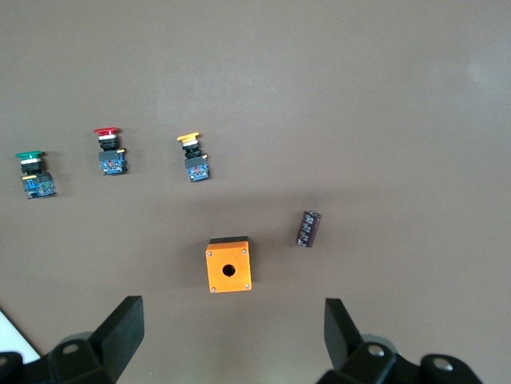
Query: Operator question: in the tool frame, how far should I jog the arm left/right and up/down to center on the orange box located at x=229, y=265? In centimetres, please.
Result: left 3.4, down 10.7
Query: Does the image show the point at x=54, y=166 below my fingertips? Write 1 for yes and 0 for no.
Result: 0
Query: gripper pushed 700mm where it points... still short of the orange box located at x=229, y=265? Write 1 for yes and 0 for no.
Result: 0
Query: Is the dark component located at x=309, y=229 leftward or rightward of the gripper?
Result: right
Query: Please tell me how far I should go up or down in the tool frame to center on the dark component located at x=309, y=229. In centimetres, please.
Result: down 4.9
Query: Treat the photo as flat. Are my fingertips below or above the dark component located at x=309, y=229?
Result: below
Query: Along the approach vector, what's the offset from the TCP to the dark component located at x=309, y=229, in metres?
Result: 0.384
